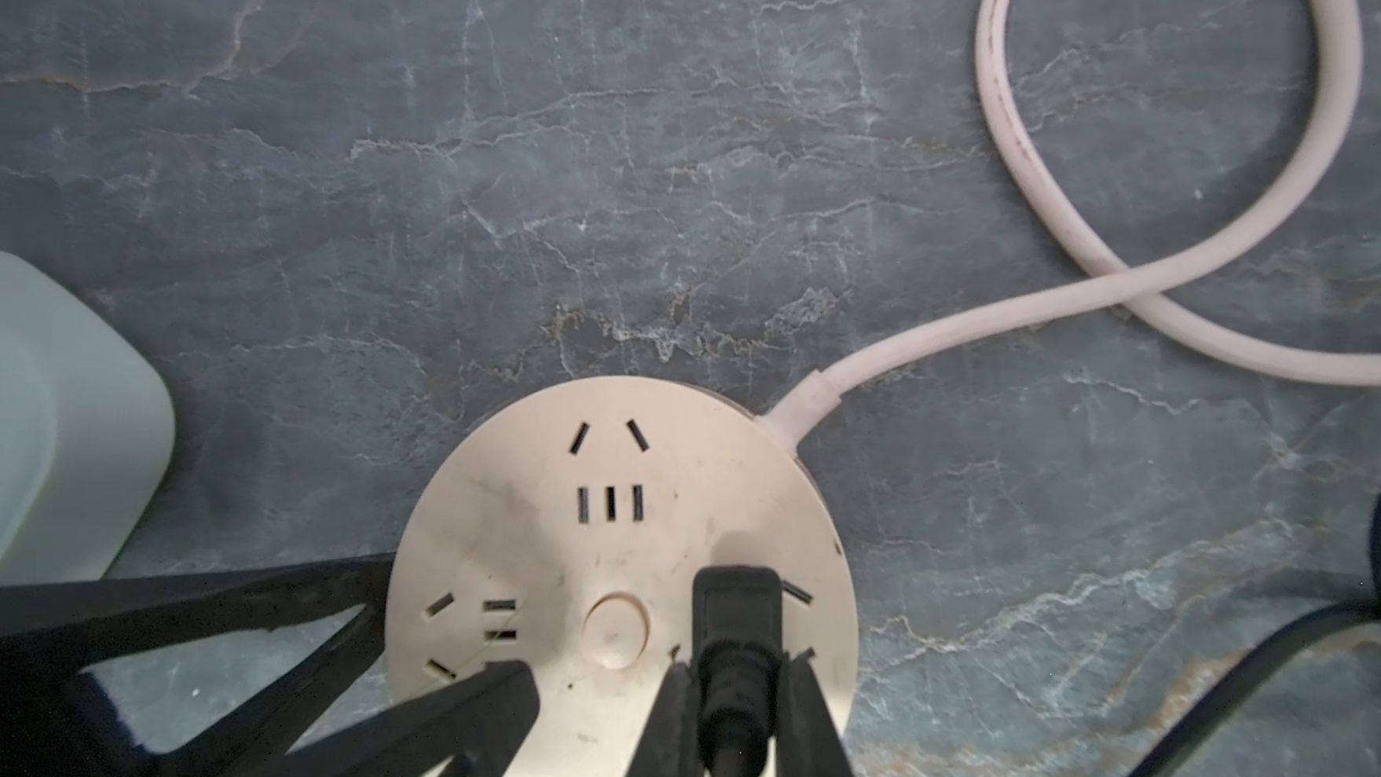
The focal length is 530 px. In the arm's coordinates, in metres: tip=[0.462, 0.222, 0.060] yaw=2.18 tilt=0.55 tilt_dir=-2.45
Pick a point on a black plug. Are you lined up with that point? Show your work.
Black plug: at (735, 613)
Spot straight below the gripper: (742, 688)
Offset right in the picture ≈ -0.002 m
Offset up in the picture ≈ 0.010 m
Picture right, in the arm's axes = (cos(yaw), sin(yaw)) = (cos(2.18), sin(2.18)) = (-0.572, 0.820)
Picture up, in the arm's axes = (-sin(yaw), cos(yaw)) = (-0.820, -0.572)
Move = offset right × picture right + offset up × picture up = -0.002 × (-0.572, 0.820) + 0.010 × (-0.820, -0.572) = (-0.007, -0.007) m
New position = tip + move = (0.462, 0.222) + (-0.007, -0.007) = (0.455, 0.215) m
Length of the move = √((-0.007)² + (-0.007)²) = 0.010 m
Lined up (within 0.02 m)? 0.010 < 0.02, so yes
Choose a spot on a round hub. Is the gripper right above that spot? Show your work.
Round hub: at (523, 540)
Spot straight below the gripper: (742, 688)
Offset right in the picture ≈ -0.051 m
Offset up in the picture ≈ 0.020 m
Picture right, in the arm's axes = (cos(yaw), sin(yaw)) = (cos(2.18), sin(2.18)) = (-0.572, 0.820)
Picture up, in the arm's axes = (-sin(yaw), cos(yaw)) = (-0.820, -0.572)
Move = offset right × picture right + offset up × picture up = -0.051 × (-0.572, 0.820) + 0.020 × (-0.820, -0.572) = (0.013, -0.053) m
New position = tip + move = (0.462, 0.222) + (0.013, -0.053) = (0.475, 0.169) m
Length of the move = √(0.013² + (-0.053)²) = 0.055 m
Lined up (within 0.02 m)? 0.055 ≥ 0.02, so no
